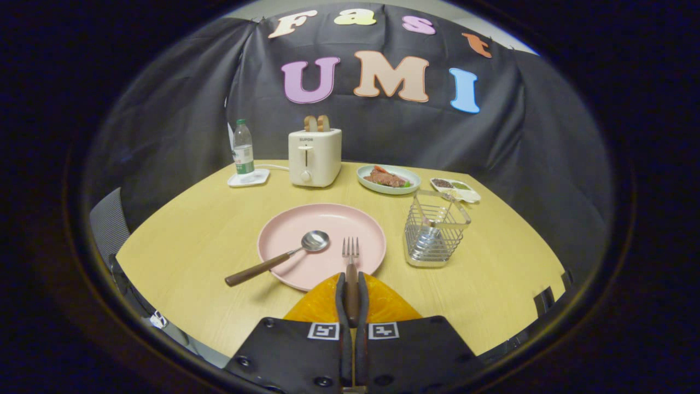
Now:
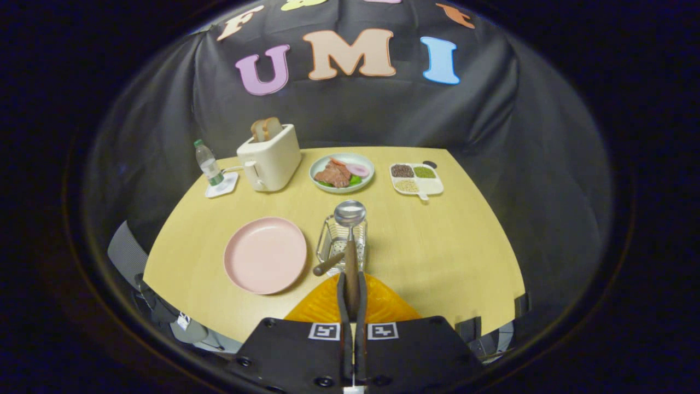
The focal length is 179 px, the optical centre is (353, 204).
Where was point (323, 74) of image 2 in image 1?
[367, 91]
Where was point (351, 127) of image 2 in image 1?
[385, 147]
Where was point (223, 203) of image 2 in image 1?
[249, 194]
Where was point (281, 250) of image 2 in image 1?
[341, 239]
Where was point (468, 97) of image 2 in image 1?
[486, 126]
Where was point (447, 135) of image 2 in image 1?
[468, 161]
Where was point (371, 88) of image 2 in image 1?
[406, 112]
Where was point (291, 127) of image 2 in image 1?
[340, 130]
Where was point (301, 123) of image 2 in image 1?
hidden
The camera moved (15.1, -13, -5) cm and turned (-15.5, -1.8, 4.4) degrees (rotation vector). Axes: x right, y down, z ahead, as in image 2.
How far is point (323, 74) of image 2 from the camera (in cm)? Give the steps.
Match in image 1: (367, 91)
Lens distortion: too large to triangulate
Estimated depth ≈ 53.2 cm
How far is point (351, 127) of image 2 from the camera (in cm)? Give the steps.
Match in image 1: (385, 147)
Lens distortion: too large to triangulate
Estimated depth ≈ 73.2 cm
